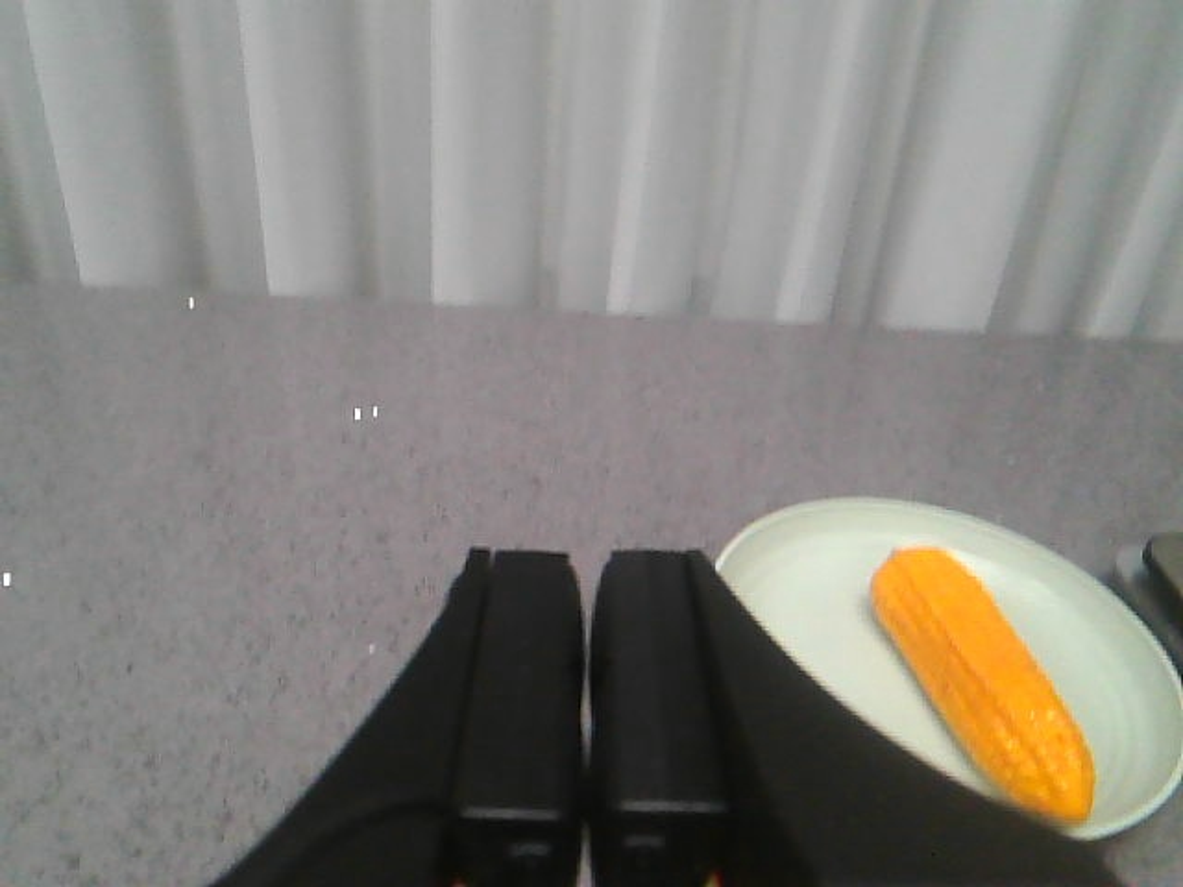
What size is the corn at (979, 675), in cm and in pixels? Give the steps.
True span ≈ 13.1 cm
Opposite edges: (893, 553), (1080, 819)
Span in pixels = sqrt((1080 - 893)^2 + (819 - 553)^2) = 325 px
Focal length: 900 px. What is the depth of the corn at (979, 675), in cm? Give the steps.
Depth = focal length * true span / span in pixels = 900 * 13.1 / 325 = 36.3 cm
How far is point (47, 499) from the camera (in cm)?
49.7
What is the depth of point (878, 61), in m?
0.656
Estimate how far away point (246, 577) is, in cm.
45.2
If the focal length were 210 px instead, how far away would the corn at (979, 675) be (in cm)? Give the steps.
Depth = focal length * true span / span in pixels = 210 * 13.1 / 325 = 8.5 cm
